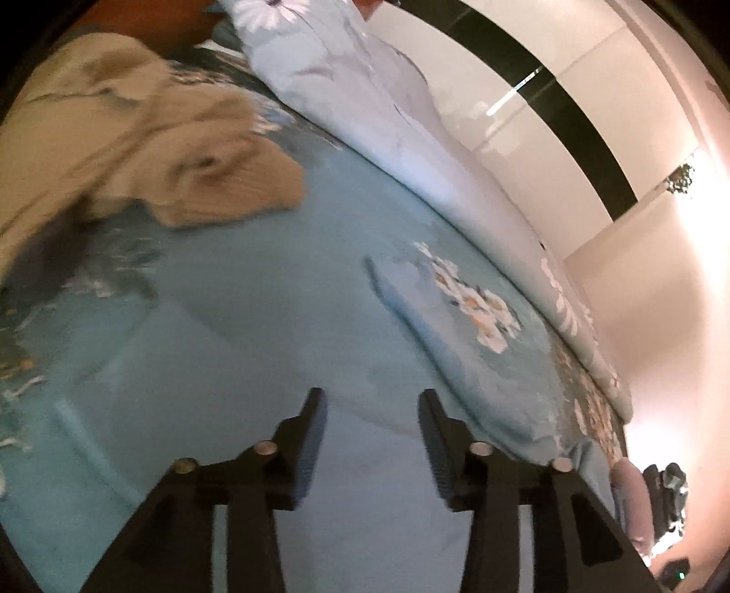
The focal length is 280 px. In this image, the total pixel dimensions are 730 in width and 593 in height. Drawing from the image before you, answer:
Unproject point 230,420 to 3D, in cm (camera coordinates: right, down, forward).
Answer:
(-7.3, 5.3, 12.9)

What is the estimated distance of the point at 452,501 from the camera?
67mm

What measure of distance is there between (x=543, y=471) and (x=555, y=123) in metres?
1.903

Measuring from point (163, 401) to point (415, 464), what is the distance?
0.164m

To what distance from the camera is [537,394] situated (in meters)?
0.360

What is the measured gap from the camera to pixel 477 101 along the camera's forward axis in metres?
1.137

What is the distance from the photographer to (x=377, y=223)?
0.329m

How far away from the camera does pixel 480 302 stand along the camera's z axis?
0.390 m

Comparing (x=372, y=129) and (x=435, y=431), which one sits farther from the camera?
(x=372, y=129)

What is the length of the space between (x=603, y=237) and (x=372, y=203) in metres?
3.216

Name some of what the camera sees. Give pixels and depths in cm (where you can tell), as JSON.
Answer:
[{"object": "white wardrobe", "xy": [570, 114]}, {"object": "tan knitted sweater", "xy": [136, 145]}, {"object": "pale blue floral duvet", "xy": [410, 128], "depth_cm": 51.0}]

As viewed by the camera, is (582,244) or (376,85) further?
(582,244)

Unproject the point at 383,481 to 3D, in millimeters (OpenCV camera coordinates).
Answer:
(9, 102, 158)

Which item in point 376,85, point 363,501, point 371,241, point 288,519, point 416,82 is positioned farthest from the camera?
point 416,82

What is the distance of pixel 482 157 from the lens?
1.377 m

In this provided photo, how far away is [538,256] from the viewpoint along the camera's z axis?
0.615m

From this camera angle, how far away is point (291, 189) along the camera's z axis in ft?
0.745

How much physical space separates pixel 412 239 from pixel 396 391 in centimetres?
22.5
